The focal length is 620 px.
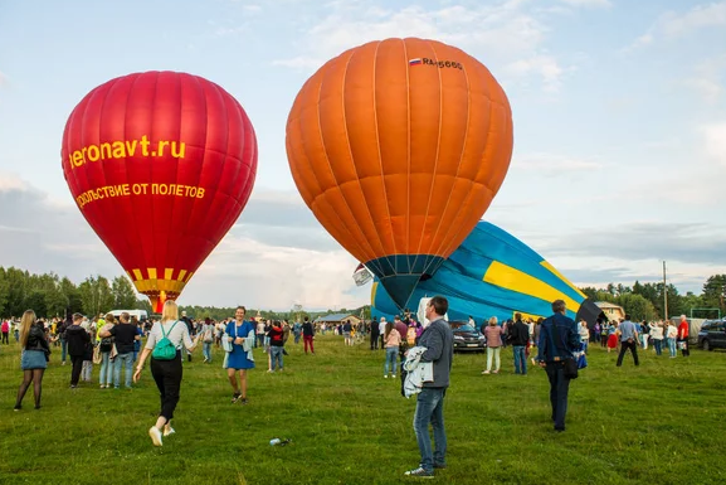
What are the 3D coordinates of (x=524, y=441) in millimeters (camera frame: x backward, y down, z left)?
(-8374, 2671, -2164)

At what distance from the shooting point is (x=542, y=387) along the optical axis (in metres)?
14.3

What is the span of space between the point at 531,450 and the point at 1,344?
129 ft

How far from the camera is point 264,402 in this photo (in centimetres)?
1199

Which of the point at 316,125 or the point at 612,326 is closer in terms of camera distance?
the point at 316,125

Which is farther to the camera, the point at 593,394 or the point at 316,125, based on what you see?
the point at 316,125

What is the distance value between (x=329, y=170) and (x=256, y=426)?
49.8 ft

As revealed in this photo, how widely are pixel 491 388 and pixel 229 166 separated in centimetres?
1778

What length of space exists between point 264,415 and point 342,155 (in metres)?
14.0

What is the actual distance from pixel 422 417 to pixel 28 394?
10.3m

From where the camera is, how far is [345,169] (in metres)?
23.3

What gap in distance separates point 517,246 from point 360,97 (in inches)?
626

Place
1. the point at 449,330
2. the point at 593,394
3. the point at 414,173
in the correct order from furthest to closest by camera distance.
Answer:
1. the point at 414,173
2. the point at 593,394
3. the point at 449,330

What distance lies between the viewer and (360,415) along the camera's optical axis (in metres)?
10.5

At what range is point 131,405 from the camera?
11.9 m

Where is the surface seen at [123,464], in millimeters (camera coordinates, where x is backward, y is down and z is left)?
(-7312, 2604, 2811)

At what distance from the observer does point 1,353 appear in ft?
92.1

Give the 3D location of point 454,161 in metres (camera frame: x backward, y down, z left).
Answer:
(-23.04, -2.97, -3.39)

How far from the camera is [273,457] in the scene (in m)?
7.61

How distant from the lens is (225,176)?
2780cm

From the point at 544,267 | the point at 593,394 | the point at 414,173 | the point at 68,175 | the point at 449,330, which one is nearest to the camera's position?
the point at 449,330

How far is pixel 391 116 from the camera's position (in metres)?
22.6

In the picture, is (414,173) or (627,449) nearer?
(627,449)
